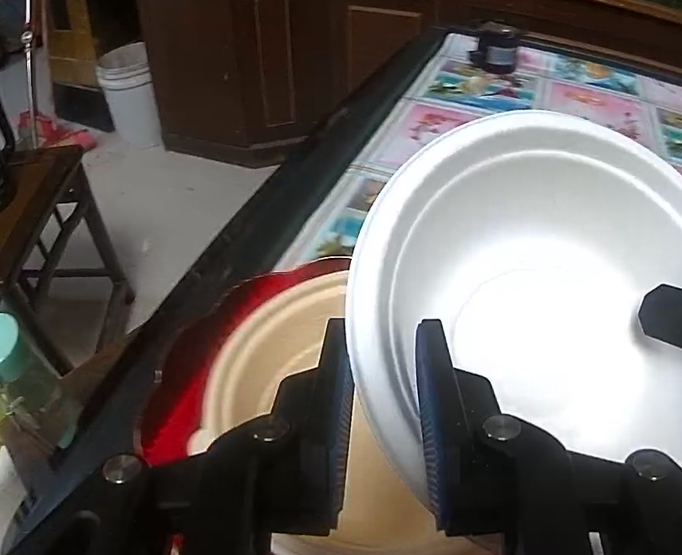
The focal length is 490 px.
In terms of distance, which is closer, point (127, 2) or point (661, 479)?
point (661, 479)

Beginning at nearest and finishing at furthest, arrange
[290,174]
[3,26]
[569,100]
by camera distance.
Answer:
[290,174] < [569,100] < [3,26]

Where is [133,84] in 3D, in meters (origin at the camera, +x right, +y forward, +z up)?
(-0.792, 1.622, 0.689)

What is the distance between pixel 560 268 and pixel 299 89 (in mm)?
1527

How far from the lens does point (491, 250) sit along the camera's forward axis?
0.500 feet

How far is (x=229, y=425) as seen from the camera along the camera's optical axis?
0.630 feet

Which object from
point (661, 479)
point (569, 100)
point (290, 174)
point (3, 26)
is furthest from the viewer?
point (3, 26)

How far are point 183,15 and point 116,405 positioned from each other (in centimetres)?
144.9

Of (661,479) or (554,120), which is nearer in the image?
(661,479)

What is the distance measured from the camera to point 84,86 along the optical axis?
1797mm

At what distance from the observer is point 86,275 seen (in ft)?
4.051

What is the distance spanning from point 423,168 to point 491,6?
4.228 feet

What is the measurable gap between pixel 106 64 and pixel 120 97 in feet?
0.643

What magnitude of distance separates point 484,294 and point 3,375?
0.409 metres

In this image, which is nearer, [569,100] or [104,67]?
[569,100]

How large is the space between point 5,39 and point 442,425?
4.149 meters

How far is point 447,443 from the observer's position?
0.261ft

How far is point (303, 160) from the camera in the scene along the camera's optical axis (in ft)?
1.415

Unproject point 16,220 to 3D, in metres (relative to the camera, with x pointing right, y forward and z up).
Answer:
(-0.617, 0.781, 0.082)

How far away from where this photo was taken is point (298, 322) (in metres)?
0.232

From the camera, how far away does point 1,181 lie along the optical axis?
79.2cm

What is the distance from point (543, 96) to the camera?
521mm

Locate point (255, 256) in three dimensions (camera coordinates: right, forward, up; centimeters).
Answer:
(-6.1, 34.8, 1.4)
